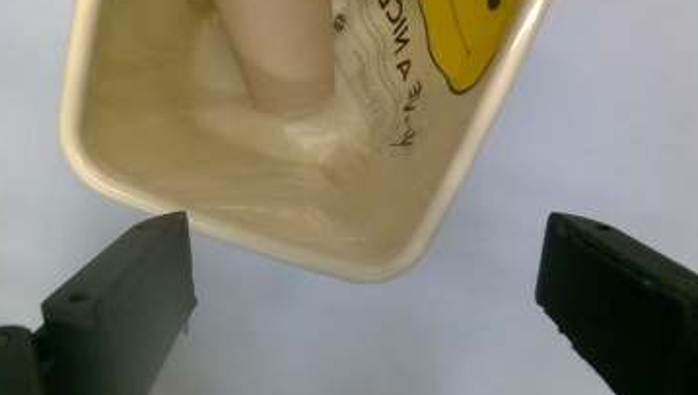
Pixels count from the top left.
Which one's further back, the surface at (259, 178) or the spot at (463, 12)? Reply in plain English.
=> The farther one is the surface at (259, 178).
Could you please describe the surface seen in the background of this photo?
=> It is a plain, smooth, pale bluish-white surface.
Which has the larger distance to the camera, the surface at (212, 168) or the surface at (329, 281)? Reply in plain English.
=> the surface at (329, 281)
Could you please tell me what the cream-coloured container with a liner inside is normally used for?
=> It looks like a small waste bin, which is normally used for collecting rubbish.
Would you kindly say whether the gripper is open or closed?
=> It is open.
